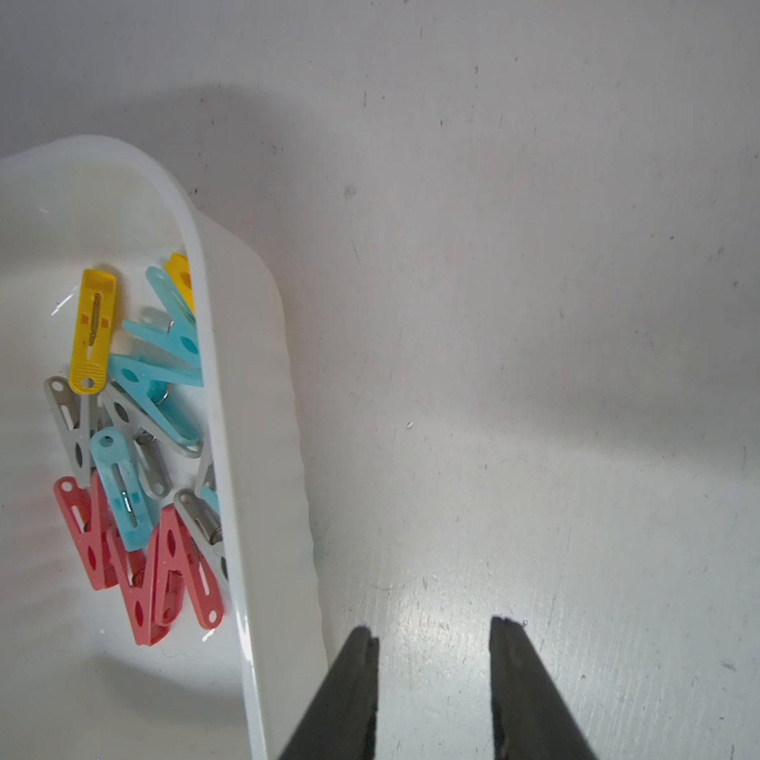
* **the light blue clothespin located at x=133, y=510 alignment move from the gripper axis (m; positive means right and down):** [-0.121, 0.046]
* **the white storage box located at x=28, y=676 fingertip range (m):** 0.206
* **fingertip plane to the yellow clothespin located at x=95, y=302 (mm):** 129
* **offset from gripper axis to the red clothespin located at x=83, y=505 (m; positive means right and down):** [-0.155, 0.054]
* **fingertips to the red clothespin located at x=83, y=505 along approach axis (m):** 0.101
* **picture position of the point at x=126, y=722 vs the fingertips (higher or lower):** lower
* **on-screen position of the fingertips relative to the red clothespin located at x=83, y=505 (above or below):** below
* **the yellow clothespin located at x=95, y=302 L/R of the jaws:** left
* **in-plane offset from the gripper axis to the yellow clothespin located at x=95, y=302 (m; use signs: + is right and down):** [-0.140, -0.033]
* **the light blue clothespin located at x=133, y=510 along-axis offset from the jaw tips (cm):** 8.7
